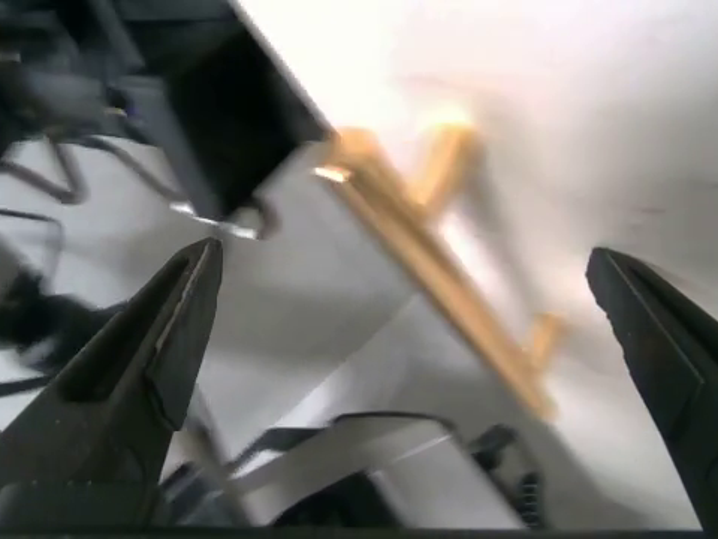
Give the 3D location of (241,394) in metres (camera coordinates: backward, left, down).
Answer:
(-0.878, 0.207, 0.221)

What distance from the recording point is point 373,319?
931 mm

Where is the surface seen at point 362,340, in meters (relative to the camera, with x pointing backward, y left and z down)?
(-0.944, -0.008, 0.136)

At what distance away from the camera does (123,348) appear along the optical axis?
9.0cm

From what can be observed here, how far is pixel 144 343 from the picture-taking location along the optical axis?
9.1cm

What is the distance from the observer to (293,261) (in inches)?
31.12

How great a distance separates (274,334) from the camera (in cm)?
84.6

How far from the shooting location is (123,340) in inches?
3.56

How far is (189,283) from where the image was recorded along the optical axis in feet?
0.356

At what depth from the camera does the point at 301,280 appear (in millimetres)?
815

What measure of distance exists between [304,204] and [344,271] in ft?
0.501

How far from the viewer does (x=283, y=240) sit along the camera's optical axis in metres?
0.773

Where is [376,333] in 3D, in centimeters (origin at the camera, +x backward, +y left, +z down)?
(-94.5, -3.4, 12.2)

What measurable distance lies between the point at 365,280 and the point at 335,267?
0.229ft
